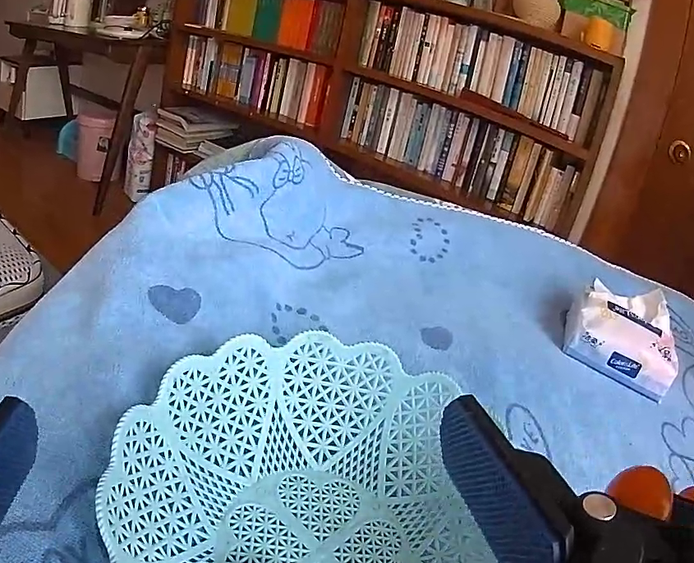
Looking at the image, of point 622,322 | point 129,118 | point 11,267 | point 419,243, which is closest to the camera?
point 622,322

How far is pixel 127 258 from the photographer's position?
0.993 feet

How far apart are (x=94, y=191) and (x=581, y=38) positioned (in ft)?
6.944

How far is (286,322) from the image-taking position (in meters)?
0.375

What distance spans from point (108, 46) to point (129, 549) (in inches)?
80.21

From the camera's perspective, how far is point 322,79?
1.615 meters

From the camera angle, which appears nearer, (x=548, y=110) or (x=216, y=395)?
(x=216, y=395)

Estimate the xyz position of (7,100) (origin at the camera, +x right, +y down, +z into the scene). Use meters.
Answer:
(-2.095, -1.163, 2.517)

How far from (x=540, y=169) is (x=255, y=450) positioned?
4.253 feet

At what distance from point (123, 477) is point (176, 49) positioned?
2057 millimetres

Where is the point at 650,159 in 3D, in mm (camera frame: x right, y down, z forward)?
(950, -346, 1317)

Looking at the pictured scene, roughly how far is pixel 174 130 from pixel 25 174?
928 mm

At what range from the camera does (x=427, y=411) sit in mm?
294

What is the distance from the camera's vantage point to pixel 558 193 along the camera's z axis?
1325 mm

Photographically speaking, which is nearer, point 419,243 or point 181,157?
point 419,243

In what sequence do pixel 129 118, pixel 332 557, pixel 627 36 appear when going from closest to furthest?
pixel 332 557 → pixel 627 36 → pixel 129 118

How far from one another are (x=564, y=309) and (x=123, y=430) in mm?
487

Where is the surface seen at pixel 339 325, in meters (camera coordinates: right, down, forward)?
(-0.005, 0.034, 0.397)

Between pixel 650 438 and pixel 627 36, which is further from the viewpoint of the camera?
pixel 627 36

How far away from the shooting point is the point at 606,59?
1.085m

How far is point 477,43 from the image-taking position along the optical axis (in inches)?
52.33

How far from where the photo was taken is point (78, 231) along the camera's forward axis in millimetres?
1826

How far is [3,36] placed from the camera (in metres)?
3.025
